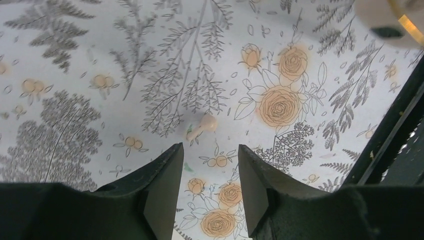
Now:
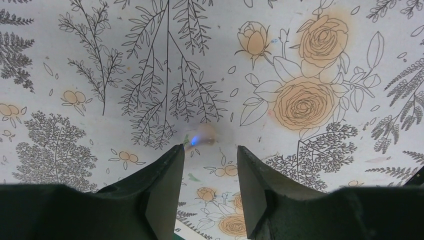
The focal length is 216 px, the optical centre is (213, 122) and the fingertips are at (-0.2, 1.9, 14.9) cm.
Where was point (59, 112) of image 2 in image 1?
[83, 94]
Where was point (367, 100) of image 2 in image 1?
[319, 107]
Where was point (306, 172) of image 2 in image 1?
[279, 165]
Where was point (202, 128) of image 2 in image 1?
[204, 119]
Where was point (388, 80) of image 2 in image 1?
[330, 94]
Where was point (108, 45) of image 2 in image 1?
[148, 43]
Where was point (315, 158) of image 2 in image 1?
[286, 152]
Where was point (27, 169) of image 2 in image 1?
[19, 152]
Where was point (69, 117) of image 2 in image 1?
[91, 99]
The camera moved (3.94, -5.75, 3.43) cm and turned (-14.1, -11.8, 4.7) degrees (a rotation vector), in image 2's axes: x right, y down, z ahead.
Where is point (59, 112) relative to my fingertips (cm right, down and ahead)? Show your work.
Same point in image 1: (83, 94)
Lens distortion: small
Corrected for the turn = (83, 94) rotated by (14.1, 11.8, -4.7) degrees = (129, 51)
Disparity in x = 129 − 59 = 70 px
Pixels from centre = 129 − 213 = -84 px
Depth = (focal length × move right − pixels from centre × move ahead) / disparity = (216 × 3.94 − (-84) × 3.43) / 70 = (851.04 − (-288.12)) / 70 = 1139.16 / 70 = 16.3 cm
Right of the camera = (x − centre x) × depth / focal length = (59 − 213) × 16.3 / 216 = -11.6 cm
Down from the camera = (y − centre y) × depth / focal length = (112 − 122) × 16.3 / 216 = -0.8 cm
Offset = (right, down, depth) − fingertips = (-11.6, -0.8, 16.3) − (-0.2, 1.9, 14.9) = (-11.4, -2.7, 1.4) cm
Between the fingers? no
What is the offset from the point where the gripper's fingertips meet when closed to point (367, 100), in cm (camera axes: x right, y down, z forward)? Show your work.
Same point in image 1: (319, 107)
Lens distortion: small
Corrected for the turn = (319, 107) rotated by (14.1, 11.8, -4.7) degrees = (386, 32)
Disparity in y = 32 − 100 = -68 px
Pixels from centre = 32 − 122 = -90 px
Depth = (focal length × move down − pixels from centre × move ahead) / disparity = (216 × (-5.75) − (-90) × 3.43) / (-68) = (-1242 − (-308.7)) / (-68) = -933.3 / (-68) = 13.7 cm
Right of the camera ≈ 10.0 cm
Down from the camera ≈ -1.4 cm
Offset = (right, down, depth) − fingertips = (10.0, -1.4, 13.7) − (-0.2, 1.9, 14.9) = (10.2, -3.3, -1.2) cm
Between the fingers? no
